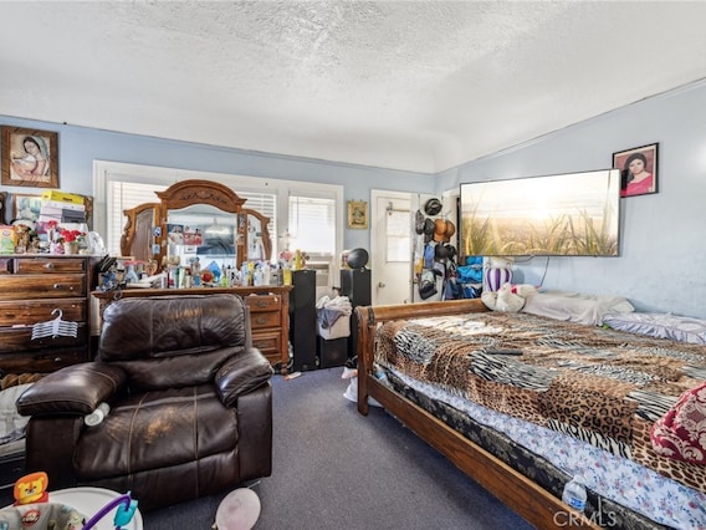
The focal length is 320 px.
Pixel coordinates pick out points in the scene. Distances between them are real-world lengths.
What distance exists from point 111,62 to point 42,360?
8.30 feet

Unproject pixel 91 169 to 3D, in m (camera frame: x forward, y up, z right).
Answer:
(3.25, 0.98, -2.71)

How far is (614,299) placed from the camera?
272 cm

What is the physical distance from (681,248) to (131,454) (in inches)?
150

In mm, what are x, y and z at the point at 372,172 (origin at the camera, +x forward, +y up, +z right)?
(4623, 1341, 273)

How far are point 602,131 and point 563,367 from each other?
2.58 metres

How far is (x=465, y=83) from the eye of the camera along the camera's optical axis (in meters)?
2.92

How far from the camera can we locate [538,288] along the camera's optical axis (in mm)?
3486

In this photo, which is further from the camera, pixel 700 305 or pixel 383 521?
pixel 700 305

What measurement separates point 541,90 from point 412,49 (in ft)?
4.70

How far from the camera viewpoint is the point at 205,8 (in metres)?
2.00

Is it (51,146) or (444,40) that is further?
(51,146)

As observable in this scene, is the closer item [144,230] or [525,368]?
[525,368]

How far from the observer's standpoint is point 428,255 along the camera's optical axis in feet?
14.8

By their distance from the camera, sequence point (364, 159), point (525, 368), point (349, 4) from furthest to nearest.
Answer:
point (364, 159)
point (349, 4)
point (525, 368)

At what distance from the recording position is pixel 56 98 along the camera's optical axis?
2.99 m

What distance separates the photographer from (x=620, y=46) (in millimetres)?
2327

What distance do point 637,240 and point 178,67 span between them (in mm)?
4126

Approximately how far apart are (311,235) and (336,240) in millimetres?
351

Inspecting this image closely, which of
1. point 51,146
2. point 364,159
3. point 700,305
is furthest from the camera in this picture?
point 364,159

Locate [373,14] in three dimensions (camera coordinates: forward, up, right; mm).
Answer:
(2052, 1612, 129)

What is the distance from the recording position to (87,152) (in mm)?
3236

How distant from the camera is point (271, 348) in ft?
11.1
